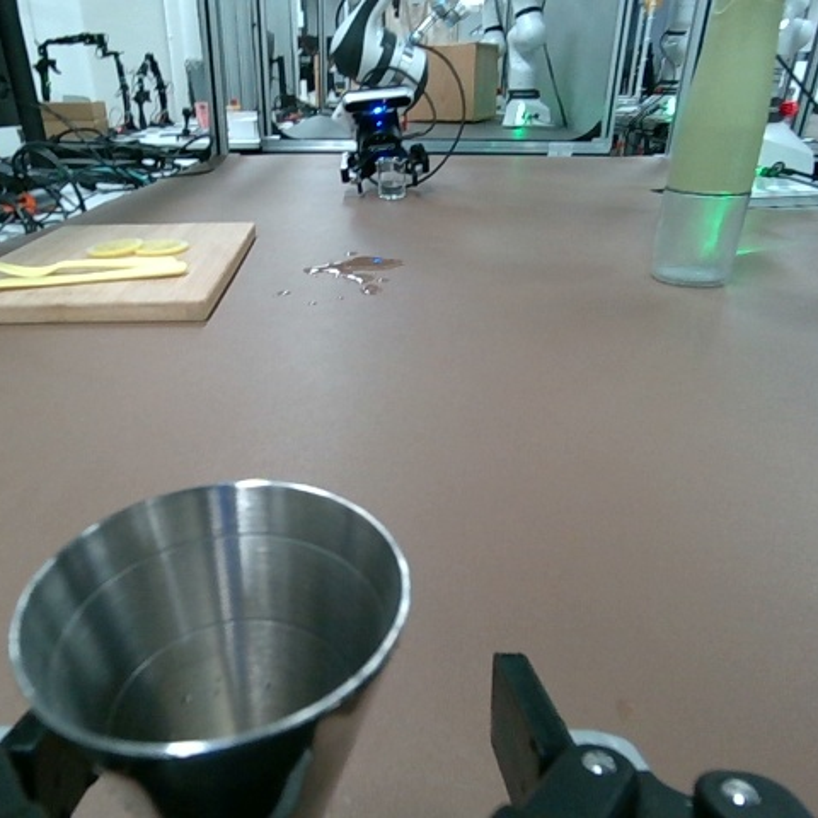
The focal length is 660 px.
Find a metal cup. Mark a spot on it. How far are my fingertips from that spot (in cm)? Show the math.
Where the fingertips would meet: at (307, 665), depth: about 16.4 cm
Metal cup: at (210, 639), depth: about 12.6 cm
Forward = object depth - fingertip depth = 12.6 - 16.4 = -3.8 cm
Right of the fingertips: about -1.6 cm
Down from the fingertips: about -2.0 cm
Total distance = sqrt(forward^2 + right^2 + down^2) = sqrt((-3.8)^2 + (-1.6)^2 + (-2.0)^2) = 4.6 cm
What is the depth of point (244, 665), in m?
0.126
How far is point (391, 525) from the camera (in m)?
0.287
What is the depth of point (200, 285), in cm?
56.2
